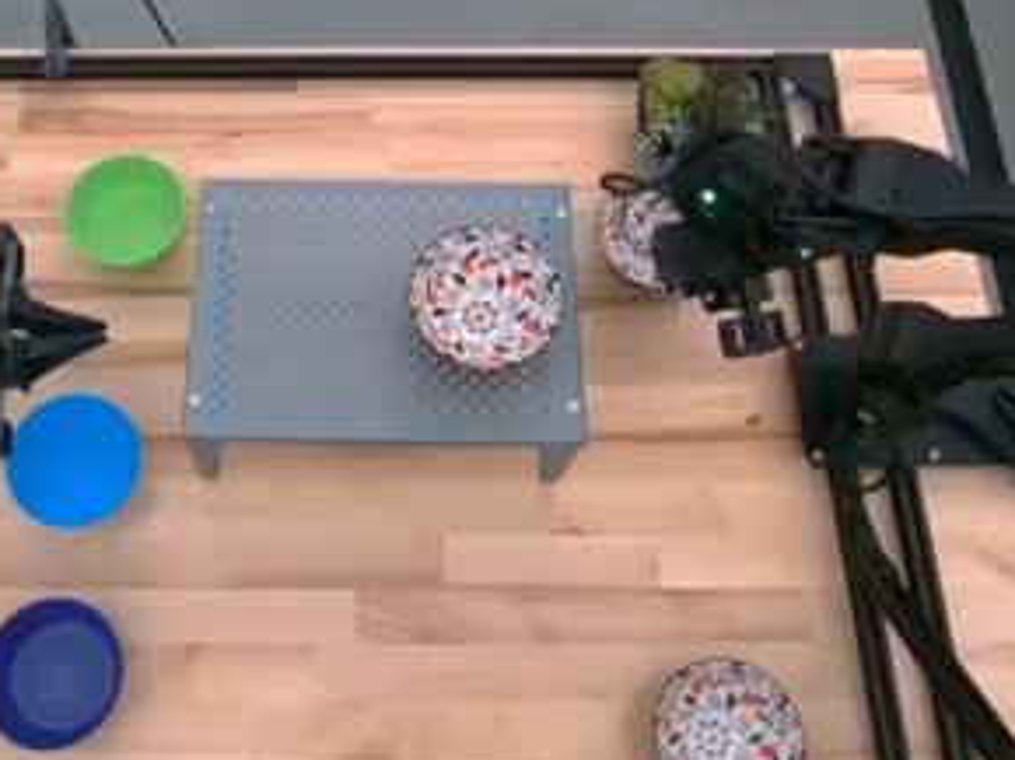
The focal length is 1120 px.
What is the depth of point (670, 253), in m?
0.875
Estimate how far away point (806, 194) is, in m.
0.780
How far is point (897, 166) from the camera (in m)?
0.745
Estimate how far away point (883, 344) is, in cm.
91.2
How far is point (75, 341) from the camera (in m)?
0.869
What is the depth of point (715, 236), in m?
0.874
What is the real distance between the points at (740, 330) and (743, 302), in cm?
2.8
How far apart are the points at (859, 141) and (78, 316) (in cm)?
59.0
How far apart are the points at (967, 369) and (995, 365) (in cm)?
2.5
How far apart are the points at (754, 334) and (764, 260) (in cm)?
7.4
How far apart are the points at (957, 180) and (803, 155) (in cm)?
10.1
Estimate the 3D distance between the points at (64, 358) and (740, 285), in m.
0.548
